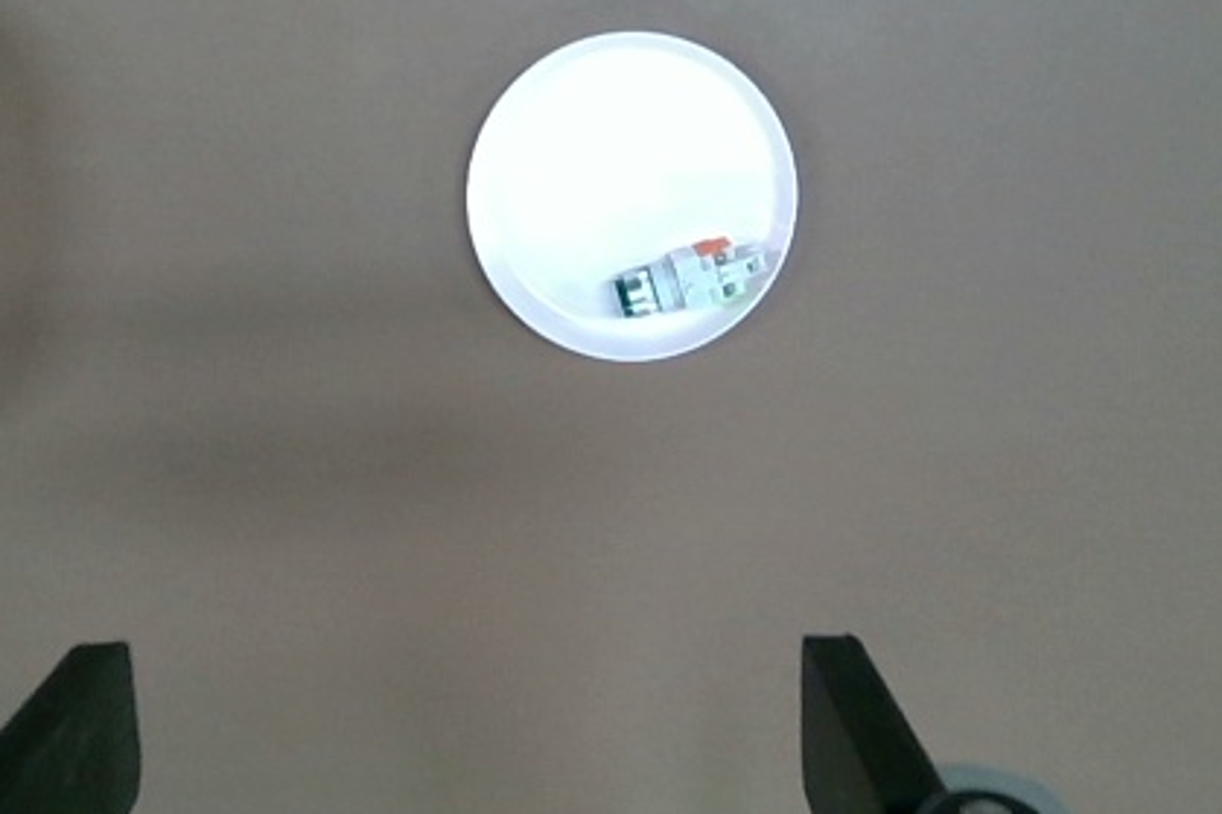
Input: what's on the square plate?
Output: the plate is actually round, and it has a small plastic connector-like part on it.
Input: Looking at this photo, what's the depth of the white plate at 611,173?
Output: Approx. 0.644 m.
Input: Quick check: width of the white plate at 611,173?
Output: Approx. 0.187 m.
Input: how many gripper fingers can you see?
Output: there are two gripper fingers in view.
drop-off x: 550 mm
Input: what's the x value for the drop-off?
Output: the drop-off x is 550 mm.
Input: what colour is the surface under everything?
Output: greyish brown
